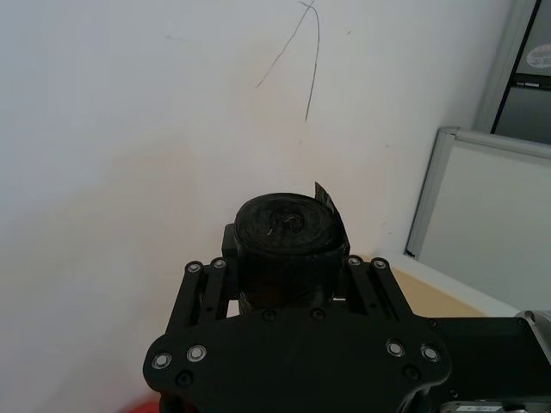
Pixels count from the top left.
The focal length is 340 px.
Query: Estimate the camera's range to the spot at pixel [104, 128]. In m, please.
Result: Roughly 0.213 metres from the viewpoint.
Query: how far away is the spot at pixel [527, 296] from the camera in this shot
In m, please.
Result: About 0.633 metres.
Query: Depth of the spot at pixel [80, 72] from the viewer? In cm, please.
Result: 19.1 centimetres.
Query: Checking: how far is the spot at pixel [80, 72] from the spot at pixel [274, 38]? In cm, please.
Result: I'd say 15.0 centimetres.
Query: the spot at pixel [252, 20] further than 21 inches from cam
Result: No.
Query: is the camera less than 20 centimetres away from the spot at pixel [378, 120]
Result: No.
